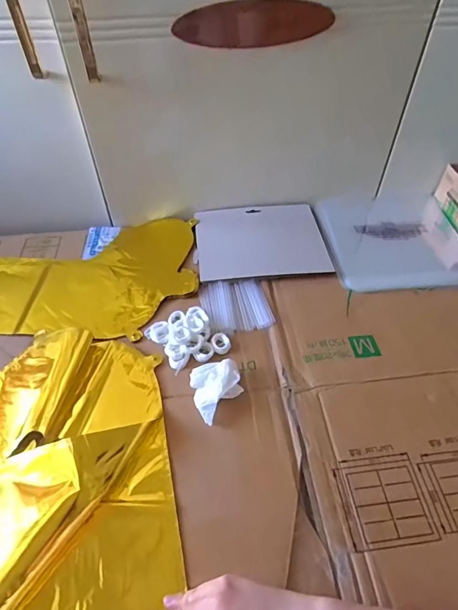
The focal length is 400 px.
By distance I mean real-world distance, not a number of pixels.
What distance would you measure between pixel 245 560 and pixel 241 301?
30.3cm

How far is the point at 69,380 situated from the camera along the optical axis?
46.1 cm

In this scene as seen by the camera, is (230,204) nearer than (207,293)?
No

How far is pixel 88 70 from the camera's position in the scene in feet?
1.582

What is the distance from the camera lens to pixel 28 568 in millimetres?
341

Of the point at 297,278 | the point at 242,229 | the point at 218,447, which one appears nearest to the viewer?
the point at 218,447

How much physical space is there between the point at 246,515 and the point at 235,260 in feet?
1.147

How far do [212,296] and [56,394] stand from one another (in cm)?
23.1

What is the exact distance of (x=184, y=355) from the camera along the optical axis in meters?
0.489

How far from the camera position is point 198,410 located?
1.441 feet

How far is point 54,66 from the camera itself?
0.507m

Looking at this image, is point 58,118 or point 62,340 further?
point 58,118

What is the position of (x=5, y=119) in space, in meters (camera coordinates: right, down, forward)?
(-0.371, -0.308, 0.669)

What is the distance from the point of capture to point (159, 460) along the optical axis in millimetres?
412

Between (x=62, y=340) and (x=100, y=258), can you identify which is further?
(x=100, y=258)

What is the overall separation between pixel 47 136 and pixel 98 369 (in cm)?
44.9

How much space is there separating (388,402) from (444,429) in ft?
0.209

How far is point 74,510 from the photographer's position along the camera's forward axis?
0.371 m

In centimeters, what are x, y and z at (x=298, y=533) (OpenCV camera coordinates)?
(6.5, 21.5, 37.8)

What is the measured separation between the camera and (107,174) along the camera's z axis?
2.363ft

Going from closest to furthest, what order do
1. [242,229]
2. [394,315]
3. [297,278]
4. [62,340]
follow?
[62,340]
[394,315]
[297,278]
[242,229]

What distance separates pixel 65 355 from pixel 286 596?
33.0cm

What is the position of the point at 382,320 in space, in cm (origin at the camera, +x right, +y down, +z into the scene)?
(20.4, 2.1, 53.3)
